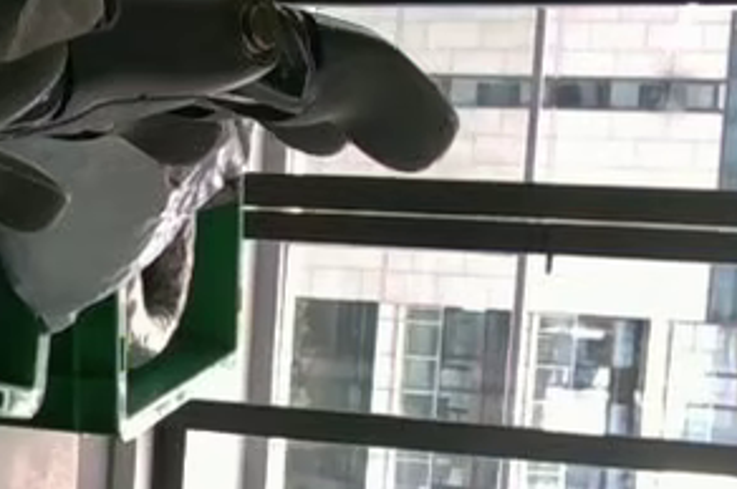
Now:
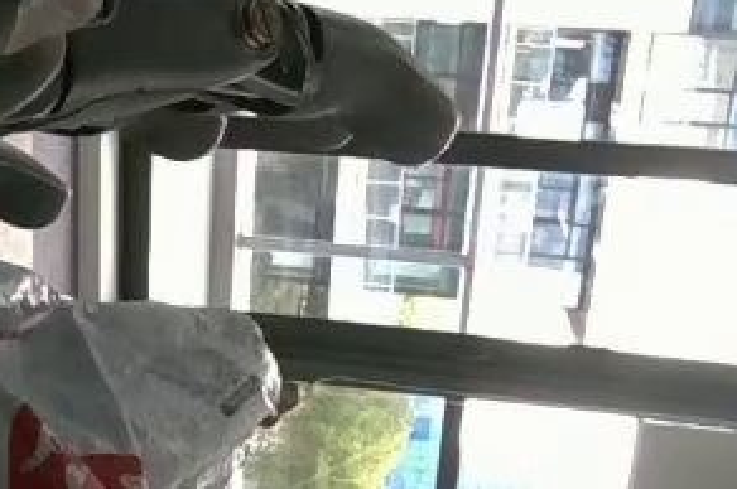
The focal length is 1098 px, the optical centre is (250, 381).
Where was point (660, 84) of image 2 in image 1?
[681, 369]
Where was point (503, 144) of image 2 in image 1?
[528, 436]
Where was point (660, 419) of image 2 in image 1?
out of view
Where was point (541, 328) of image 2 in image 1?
out of view
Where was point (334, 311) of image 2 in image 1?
out of view
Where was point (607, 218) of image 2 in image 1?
out of view
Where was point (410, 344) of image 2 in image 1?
out of view
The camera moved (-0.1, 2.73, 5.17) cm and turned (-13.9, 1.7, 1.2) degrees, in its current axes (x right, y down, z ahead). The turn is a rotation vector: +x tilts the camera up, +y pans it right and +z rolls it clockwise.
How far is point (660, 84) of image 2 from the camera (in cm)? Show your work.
In image 1: (681, 369)
Lens distortion: small
Without the rotation = (681, 369) rotated by (13.9, -1.7, -1.2) degrees = (654, 89)
Parallax in x = 654 - 660 = -6 px, too small to triangulate
Estimated depth ≈ 208.4 cm
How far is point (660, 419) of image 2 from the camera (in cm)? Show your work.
In image 1: out of view, so can't triangulate
Estimated depth ≈ 220.1 cm
